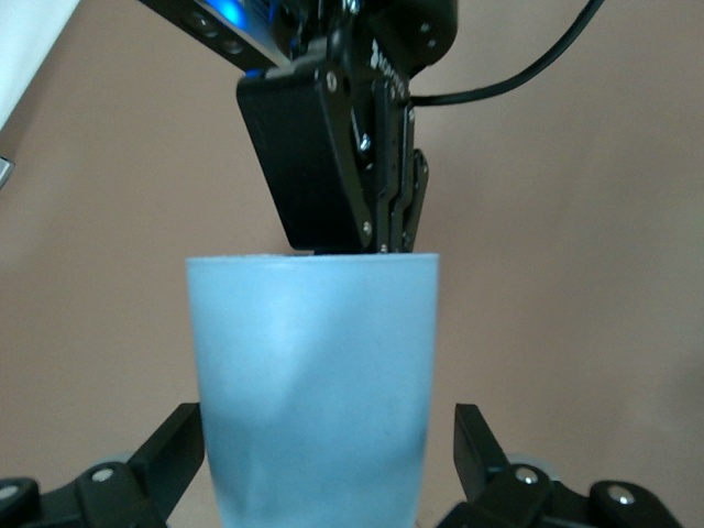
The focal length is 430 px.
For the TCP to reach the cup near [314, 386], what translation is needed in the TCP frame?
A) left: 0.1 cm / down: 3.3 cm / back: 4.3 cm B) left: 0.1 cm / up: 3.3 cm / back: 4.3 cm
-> B) left: 0.1 cm / up: 3.3 cm / back: 4.3 cm
